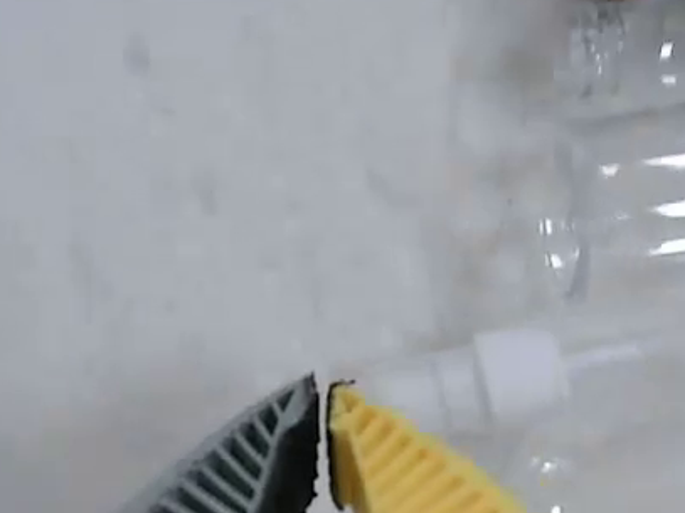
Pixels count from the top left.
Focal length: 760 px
Prompt: Depth estimate for the point at [132, 251], please. (Unit: centimetres)
Response: 20.1 cm

Prompt: The point at [223, 323] — depth? (Unit: centimetres)
Response: 19.0 cm

Prompt: How far is the point at [631, 121] from me, looking through this camera? (Unit: centimetres)
Response: 20.0 cm

Prompt: I want to know how far the point at [4, 328] is from the camera. (Unit: centimetres)
Response: 19.6 cm

Prompt: Is the point at [201, 229] nearer than 47 cm to the camera or not?
Response: Yes

